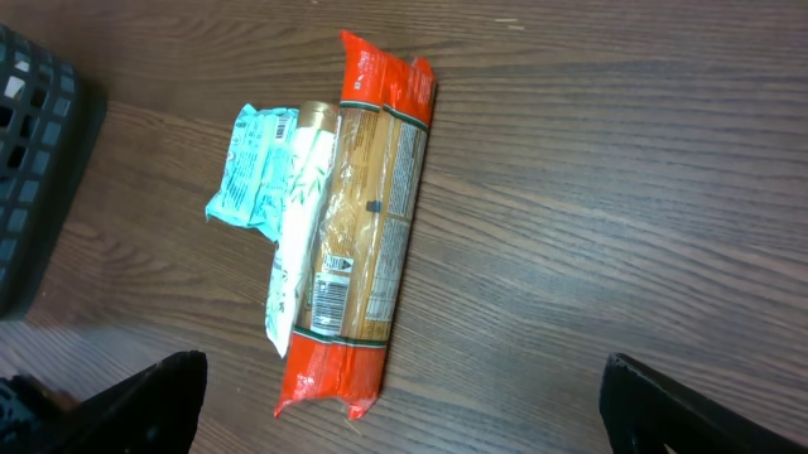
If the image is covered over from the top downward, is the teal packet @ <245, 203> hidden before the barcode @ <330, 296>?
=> Yes
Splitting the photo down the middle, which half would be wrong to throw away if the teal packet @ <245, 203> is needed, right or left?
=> Left
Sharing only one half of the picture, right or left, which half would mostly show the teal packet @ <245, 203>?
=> Left
